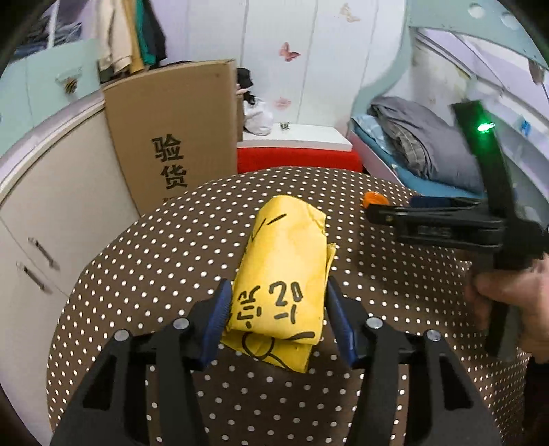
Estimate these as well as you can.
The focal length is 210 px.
Query: Point to the folded yellow packet, then give the depth in inches.
Result: (283, 278), 4.0 inches
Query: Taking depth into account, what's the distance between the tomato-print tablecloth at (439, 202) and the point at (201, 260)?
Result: This photo doesn't show any tomato-print tablecloth.
Query: How far apart, point to point, are the brown polka-dot cloth at (165, 261) and the point at (310, 108)?
Result: approx. 53.9 inches
